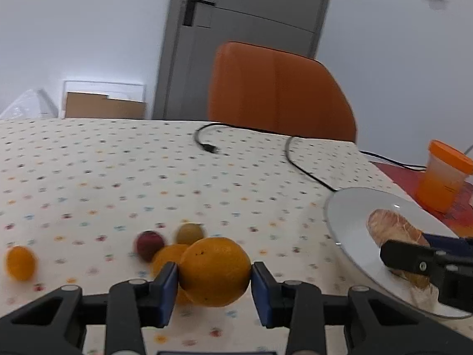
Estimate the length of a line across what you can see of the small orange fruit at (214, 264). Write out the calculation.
Physical size ≈ 3.3 cm
Edge pixels: (214, 237), (214, 306)
Size in the image = 306 − 237 = 69 px
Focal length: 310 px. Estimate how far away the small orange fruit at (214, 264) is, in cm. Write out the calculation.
Distance from the camera = focal length × physical size ÷ size in the image = 310 × 3.3 ÷ 69 = 14.8 cm
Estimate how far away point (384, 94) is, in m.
1.15
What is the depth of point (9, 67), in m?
1.34
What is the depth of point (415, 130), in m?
0.99
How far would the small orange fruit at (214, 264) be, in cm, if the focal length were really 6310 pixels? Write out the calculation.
Distance from the camera = focal length × physical size ÷ size in the image = 6310 × 3.3 ÷ 69 = 301.8 cm
